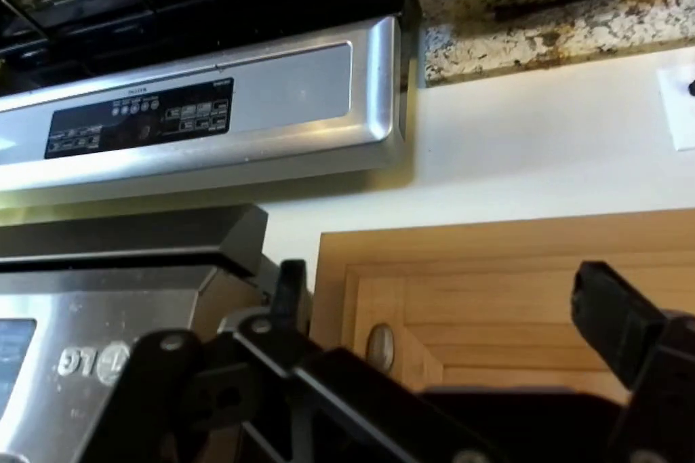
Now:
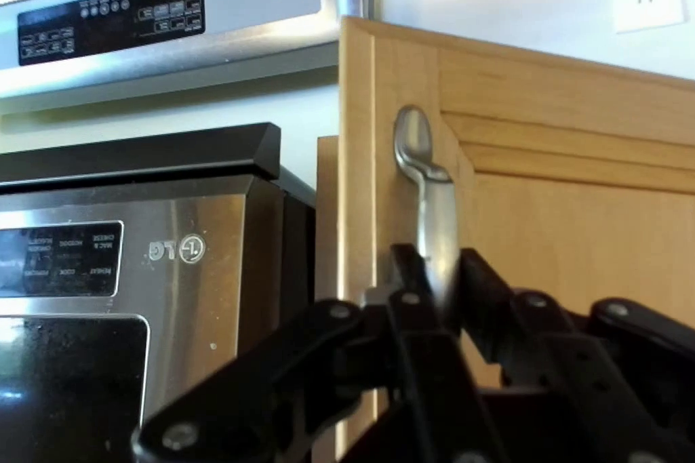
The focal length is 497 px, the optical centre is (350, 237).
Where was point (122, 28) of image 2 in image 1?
[148, 127]
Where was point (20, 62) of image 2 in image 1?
[45, 155]
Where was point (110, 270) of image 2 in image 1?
[6, 385]
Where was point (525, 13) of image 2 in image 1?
[571, 128]
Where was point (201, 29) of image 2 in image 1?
[224, 129]
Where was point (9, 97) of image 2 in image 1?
[29, 189]
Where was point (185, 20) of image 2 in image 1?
[210, 120]
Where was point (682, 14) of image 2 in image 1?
out of view
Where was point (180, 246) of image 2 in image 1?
[100, 357]
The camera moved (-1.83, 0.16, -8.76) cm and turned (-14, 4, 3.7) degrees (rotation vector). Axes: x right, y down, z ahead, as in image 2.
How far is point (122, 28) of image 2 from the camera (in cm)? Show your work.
Match in image 1: (148, 127)
Lens distortion: small
Corrected for the turn = (148, 127) rotated by (14, -4, -3.7) degrees = (74, 0)
Parallax in x = 74 - 122 = -48 px
Pixels from centre = 74 - 350 = -276 px
Depth = (focal length * move right - pixels from centre * move ahead) / parallax = (497 * (-1.83) - (-276) * (-8.76)) / (-48) = (-909.51 - 2417.76) / (-48) = -3327.27 / (-48) = 69.3 cm
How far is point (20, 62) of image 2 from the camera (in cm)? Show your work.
Match in image 1: (45, 155)
Lens distortion: small
Corrected for the turn = (45, 155) rotated by (14, -4, -3.7) degrees = (-39, 39)
Parallax in x = -39 - 20 = -59 px
Pixels from centre = -39 - 350 = -389 px
Depth = (focal length * move right - pixels from centre * move ahead) / parallax = (497 * (-1.83) - (-389) * (-8.76)) / (-59) = (-909.51 - 3407.64) / (-59) = -4317.15 / (-59) = 73.2 cm
